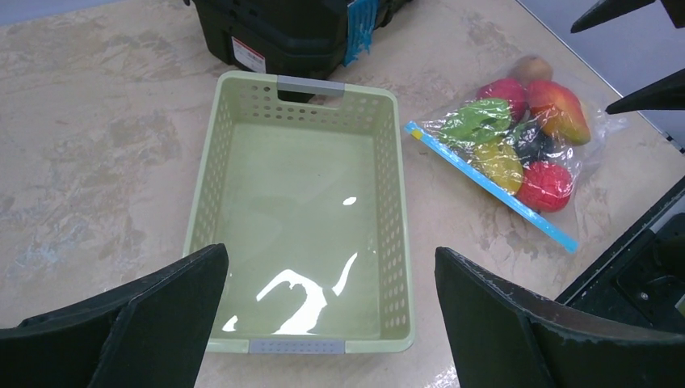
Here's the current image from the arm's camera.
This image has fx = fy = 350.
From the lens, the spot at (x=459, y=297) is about 11.4 cm away.
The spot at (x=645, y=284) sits 46.2 cm from the camera.
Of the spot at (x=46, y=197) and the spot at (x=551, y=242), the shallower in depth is the spot at (x=46, y=197).
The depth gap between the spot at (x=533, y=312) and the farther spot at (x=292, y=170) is 37.2 cm.
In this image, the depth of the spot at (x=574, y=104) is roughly 45.0 cm.
